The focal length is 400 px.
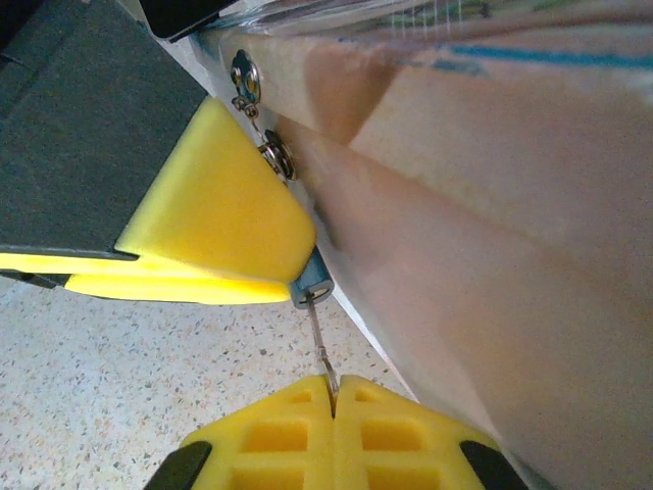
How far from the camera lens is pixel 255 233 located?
3.37 inches

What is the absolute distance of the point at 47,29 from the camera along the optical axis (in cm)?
7.6

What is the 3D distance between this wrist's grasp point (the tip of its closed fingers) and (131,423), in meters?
0.168

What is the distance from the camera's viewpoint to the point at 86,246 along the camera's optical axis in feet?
0.232

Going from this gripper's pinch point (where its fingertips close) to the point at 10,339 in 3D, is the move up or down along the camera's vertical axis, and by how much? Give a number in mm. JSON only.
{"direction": "down", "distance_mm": 31}

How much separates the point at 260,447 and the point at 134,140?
62 mm

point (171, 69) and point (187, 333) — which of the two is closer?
point (171, 69)

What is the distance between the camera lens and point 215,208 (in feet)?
0.262

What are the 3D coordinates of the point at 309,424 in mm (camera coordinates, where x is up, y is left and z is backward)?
(-31, 3, -70)

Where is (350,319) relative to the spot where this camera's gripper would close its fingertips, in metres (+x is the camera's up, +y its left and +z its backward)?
(-0.001, -0.010, -0.111)

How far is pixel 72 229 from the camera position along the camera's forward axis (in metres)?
0.071

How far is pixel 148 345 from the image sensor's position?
0.239m

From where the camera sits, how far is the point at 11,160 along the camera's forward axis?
0.071 metres

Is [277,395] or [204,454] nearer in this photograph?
[204,454]

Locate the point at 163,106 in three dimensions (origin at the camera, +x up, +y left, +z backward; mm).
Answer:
(28, 32, -78)

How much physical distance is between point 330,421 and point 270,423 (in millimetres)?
11

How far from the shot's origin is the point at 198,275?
0.086m

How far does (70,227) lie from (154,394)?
0.174 metres

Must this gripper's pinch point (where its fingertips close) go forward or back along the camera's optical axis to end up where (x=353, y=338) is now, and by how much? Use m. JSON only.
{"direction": "forward", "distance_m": 0.103}

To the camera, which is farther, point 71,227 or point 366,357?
point 366,357

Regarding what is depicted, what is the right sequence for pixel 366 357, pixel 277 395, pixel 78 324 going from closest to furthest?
pixel 277 395 → pixel 366 357 → pixel 78 324

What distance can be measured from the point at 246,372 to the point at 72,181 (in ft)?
0.501

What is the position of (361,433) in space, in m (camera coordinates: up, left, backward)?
(-0.032, -0.006, -0.068)

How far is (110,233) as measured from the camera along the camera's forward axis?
7.2 centimetres

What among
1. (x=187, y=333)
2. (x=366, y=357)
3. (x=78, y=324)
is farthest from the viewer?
(x=78, y=324)

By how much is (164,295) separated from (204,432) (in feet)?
0.197

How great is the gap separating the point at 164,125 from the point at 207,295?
5.2 cm
